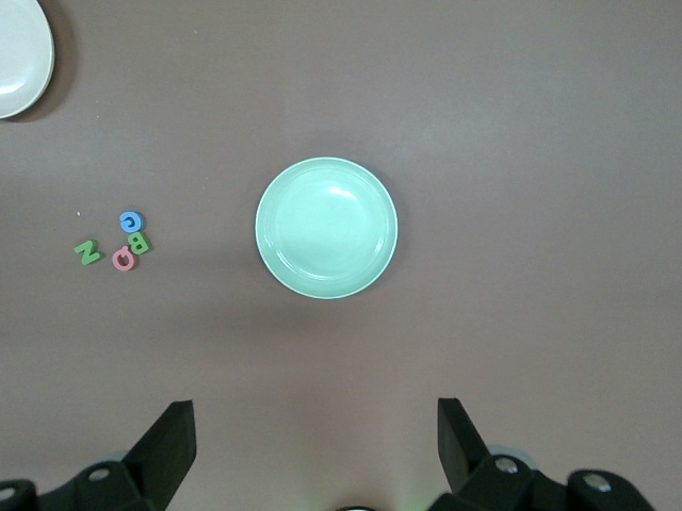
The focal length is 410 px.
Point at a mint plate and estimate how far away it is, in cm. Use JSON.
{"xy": [327, 228], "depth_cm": 59.4}
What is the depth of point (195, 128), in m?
0.58
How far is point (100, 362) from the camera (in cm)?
64.7
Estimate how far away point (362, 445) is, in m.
0.66
